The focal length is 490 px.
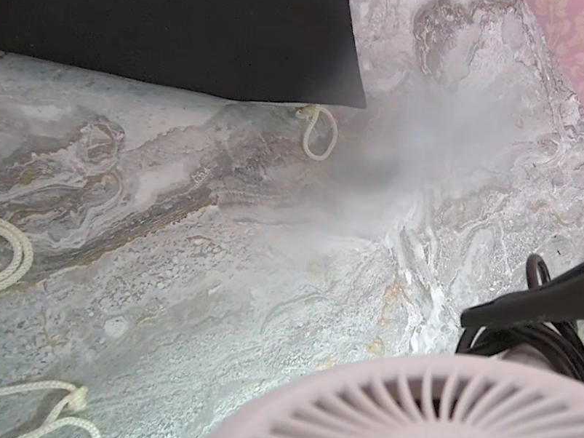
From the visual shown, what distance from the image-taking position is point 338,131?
0.395m

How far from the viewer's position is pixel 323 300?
355mm

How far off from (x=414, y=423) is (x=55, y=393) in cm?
24.8

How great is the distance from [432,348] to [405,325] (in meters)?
0.031

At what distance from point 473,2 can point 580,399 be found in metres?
0.538

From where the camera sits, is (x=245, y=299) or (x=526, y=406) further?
(x=245, y=299)

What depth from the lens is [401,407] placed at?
8.3 centimetres

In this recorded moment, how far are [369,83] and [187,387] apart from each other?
0.857 feet

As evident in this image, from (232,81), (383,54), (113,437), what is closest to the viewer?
(113,437)

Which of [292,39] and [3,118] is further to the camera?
[292,39]

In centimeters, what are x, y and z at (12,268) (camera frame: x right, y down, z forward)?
(-12.8, 2.2, 28.9)

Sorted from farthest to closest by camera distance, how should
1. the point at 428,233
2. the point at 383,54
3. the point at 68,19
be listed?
the point at 383,54 > the point at 428,233 > the point at 68,19

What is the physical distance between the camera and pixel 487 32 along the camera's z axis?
0.517m

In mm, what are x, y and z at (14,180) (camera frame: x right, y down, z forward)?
(-132, -18, 301)

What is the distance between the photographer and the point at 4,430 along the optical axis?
0.273 meters

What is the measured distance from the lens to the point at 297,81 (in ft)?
1.176

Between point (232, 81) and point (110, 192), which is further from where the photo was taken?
point (232, 81)

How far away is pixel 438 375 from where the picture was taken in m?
0.087

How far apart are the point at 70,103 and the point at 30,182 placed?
48 mm

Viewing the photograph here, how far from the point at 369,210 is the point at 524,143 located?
0.234 m

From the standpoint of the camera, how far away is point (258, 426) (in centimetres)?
8.1

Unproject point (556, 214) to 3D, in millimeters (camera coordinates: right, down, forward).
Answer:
(294, -5, 496)

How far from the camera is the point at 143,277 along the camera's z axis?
0.313m
